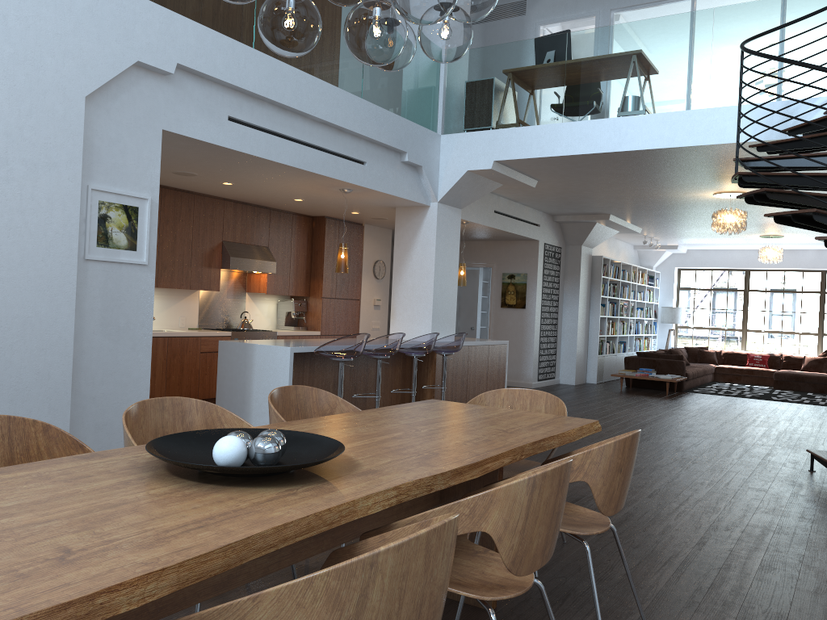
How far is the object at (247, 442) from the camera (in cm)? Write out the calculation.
Endpoints: (227, 433), (247, 456)
True size ~ 9.4 cm
Size in pixels = sqrt((247 - 227)**2 + (456 - 433)**2) = 30 px
Focal length ~ 720 px
Distance = focal length * true size / size in pixels = 720 * 9.4 / 30 = 225.6 cm
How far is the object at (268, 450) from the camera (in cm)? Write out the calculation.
Endpoints: (247, 450), (283, 450)
True size ~ 10.7 cm
Size in pixels = 283 - 247 = 36 px
Distance = focal length * true size / size in pixels = 720 * 10.7 / 36 = 214.0 cm
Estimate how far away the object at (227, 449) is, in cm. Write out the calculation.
Endpoints: (212, 451), (247, 451)
True size ~ 10.3 cm
Size in pixels = 247 - 212 = 35 px
Distance = focal length * true size / size in pixels = 720 * 10.3 / 35 = 211.9 cm
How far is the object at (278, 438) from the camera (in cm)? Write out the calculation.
Endpoints: (256, 439), (286, 439)
True size ~ 9.3 cm
Size in pixels = 286 - 256 = 30 px
Distance = focal length * true size / size in pixels = 720 * 9.3 / 30 = 223.2 cm
